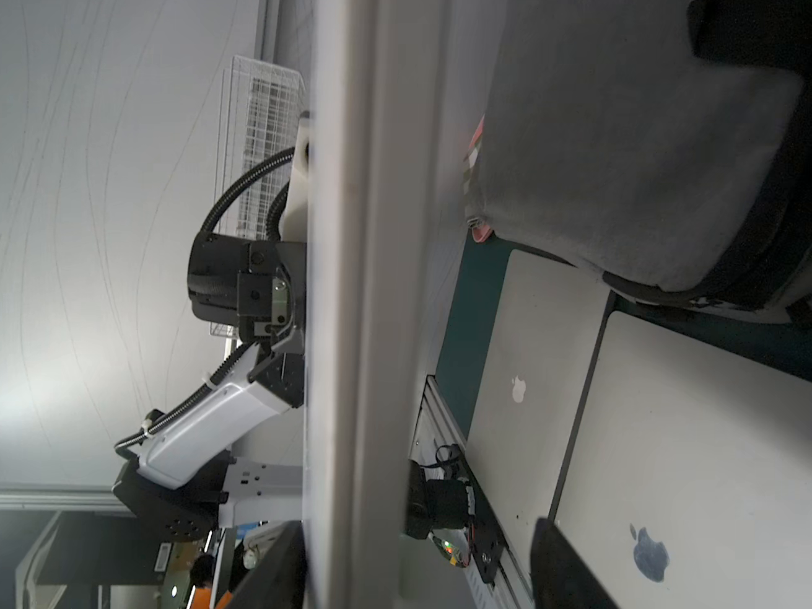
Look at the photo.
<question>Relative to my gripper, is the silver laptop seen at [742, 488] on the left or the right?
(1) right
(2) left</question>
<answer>(1) right</answer>
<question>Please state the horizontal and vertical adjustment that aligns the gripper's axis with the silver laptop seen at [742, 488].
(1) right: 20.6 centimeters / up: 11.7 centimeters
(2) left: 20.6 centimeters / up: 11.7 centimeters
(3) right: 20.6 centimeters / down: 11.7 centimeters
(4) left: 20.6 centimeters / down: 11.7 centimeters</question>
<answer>(3) right: 20.6 centimeters / down: 11.7 centimeters</answer>
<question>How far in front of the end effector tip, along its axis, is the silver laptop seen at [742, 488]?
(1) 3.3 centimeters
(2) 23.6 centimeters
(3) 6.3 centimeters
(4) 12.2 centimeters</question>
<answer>(4) 12.2 centimeters</answer>
